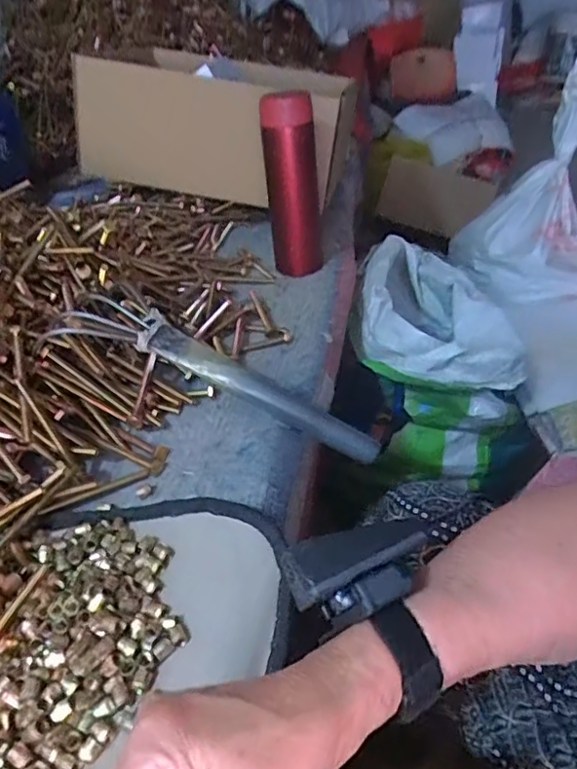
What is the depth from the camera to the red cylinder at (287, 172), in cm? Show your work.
Edge pixels: (283, 92), (300, 276)
Real size across the line of sight ≈ 22.6 cm
Apparent size = sqrt((300 - 283)^2 + (276 - 92)^2) = 185 px
Focal length ≈ 580 px
Distance from the camera = focal length * real size / apparent size = 580 * 22.6 / 185 = 70.9 cm
